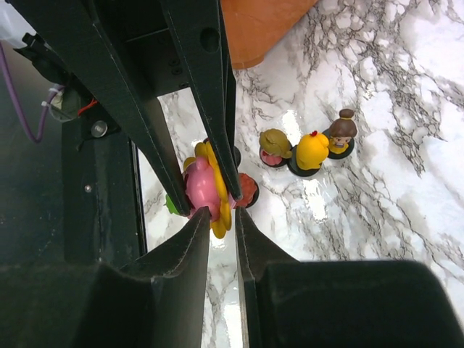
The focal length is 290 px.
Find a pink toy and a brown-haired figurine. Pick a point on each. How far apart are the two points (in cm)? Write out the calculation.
Pink toy: at (199, 174), depth: about 15.1 cm
Brown-haired figurine: at (342, 130), depth: about 33.5 cm
Difference across the image: about 15.6 cm
Depth difference = 33.5 - 15.1 = 18.4 cm
Straight-line distance = sqrt(difference across the image^2 + depth difference^2) = sqrt(15.6^2 + 18.4^2) = 24.1 cm
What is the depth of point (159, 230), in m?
0.41
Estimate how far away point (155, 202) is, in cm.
42.3
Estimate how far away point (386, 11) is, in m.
0.42
